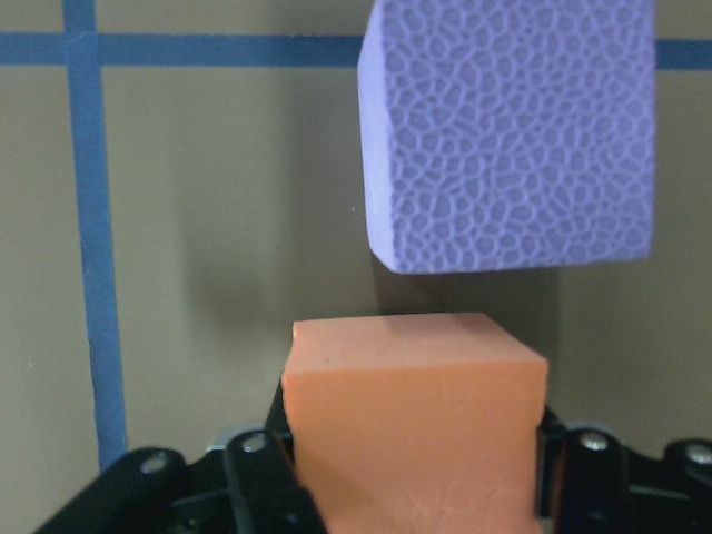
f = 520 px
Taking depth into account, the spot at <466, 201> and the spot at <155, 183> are 108 mm apart.
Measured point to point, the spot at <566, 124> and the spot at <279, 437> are 91 mm apart.
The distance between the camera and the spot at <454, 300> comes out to 180 mm.
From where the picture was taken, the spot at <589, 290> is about 183 mm away.
